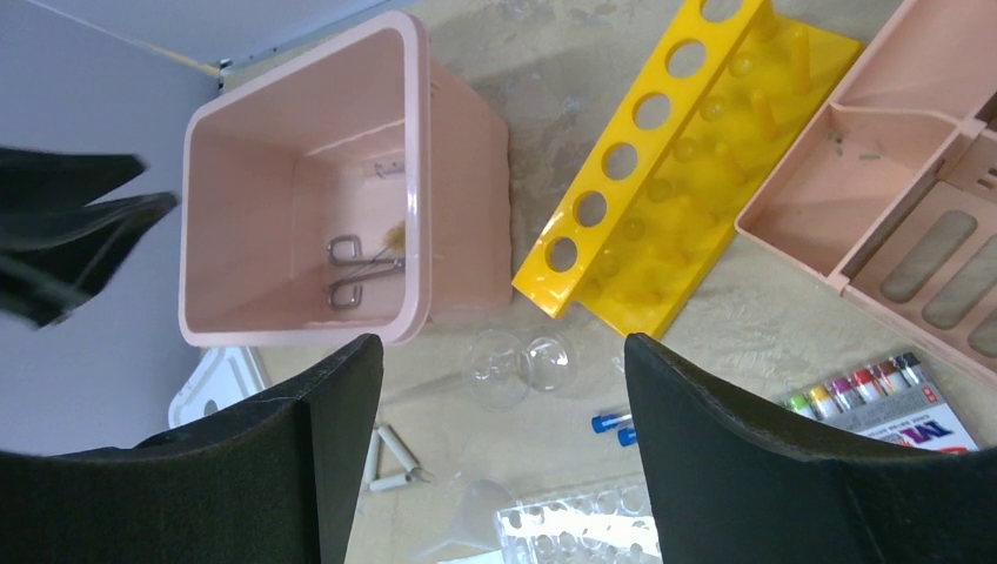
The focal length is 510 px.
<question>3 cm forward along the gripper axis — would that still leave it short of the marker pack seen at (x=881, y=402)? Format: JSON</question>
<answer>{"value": true}</answer>
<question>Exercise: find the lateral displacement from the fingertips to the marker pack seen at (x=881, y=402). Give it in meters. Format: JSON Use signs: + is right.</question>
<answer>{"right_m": 0.210}</answer>
